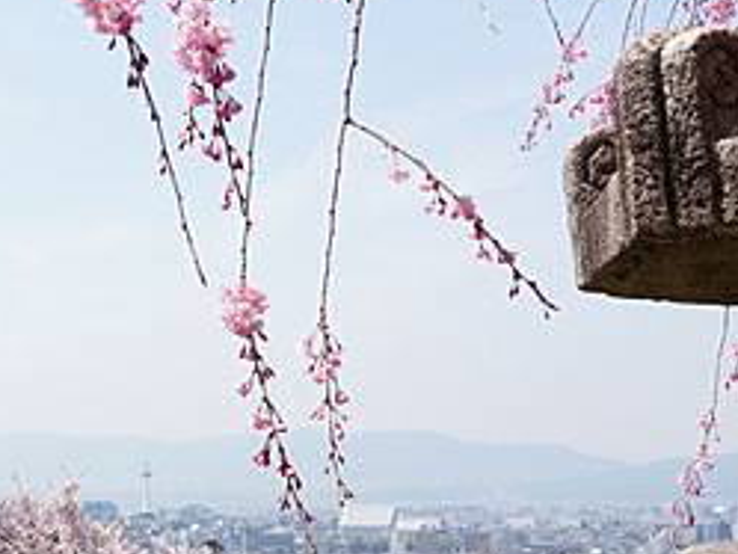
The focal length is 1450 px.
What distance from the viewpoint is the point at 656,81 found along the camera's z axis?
2.48 metres

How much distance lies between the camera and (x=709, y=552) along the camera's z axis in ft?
9.14

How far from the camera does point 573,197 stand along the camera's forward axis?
275 centimetres

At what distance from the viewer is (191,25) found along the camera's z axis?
8.06 feet

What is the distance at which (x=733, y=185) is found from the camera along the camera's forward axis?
241 centimetres

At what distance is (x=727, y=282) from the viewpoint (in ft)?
9.47

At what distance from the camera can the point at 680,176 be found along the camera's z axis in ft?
8.06

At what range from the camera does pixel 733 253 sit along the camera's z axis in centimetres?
261

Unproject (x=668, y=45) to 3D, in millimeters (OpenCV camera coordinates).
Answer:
(496, -384, 2488)

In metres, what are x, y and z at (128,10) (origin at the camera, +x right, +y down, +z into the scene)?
(-0.38, -0.42, 2.29)

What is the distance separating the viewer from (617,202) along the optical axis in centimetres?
258
